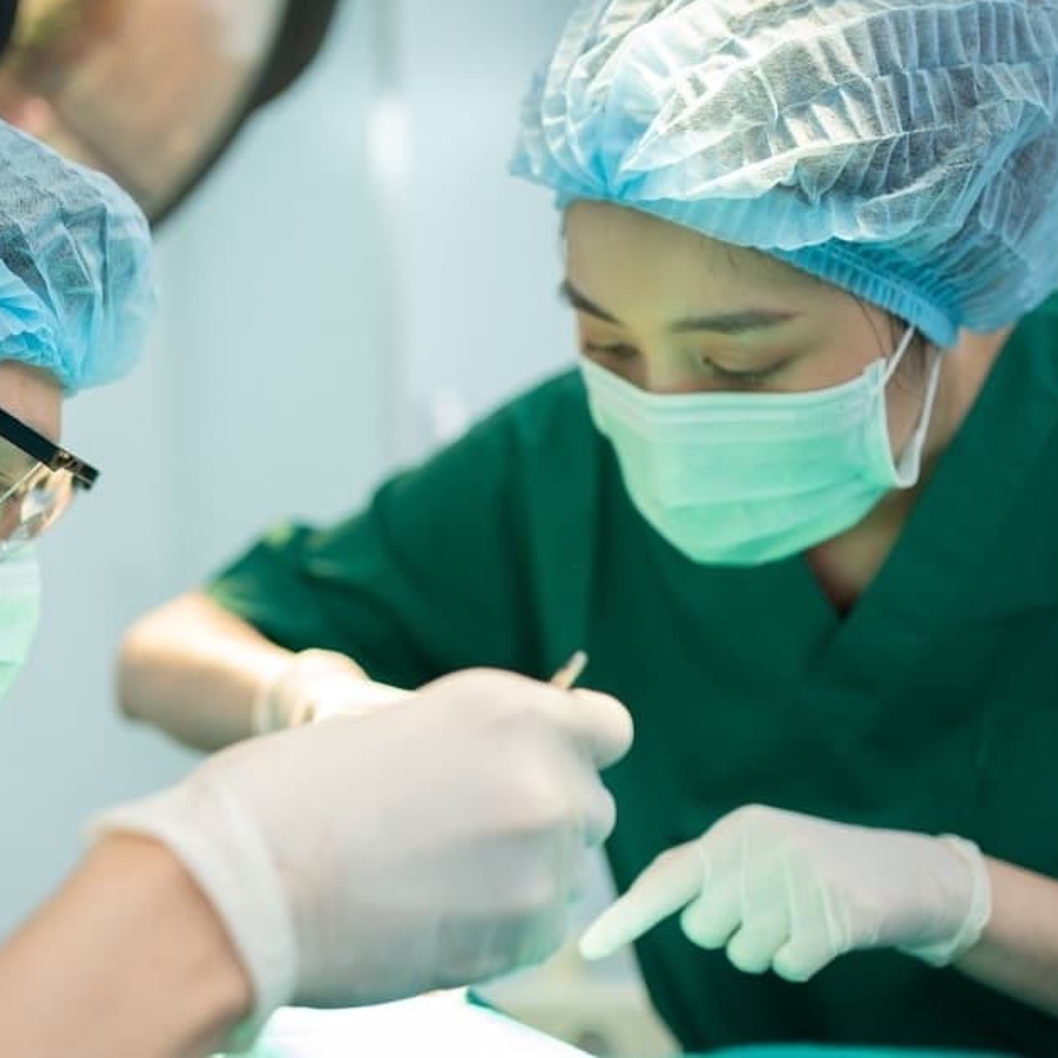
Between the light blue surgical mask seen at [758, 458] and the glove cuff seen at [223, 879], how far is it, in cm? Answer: It's about 42.9 cm.
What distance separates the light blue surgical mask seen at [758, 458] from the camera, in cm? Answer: It's about 97.9 cm away.
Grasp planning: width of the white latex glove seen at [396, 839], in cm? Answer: That'd be about 8.9 cm.
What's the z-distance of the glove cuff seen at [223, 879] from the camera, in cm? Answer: About 64.3 cm.
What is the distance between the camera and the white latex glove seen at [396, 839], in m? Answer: The camera is 0.679 m from the white latex glove seen at [396, 839].
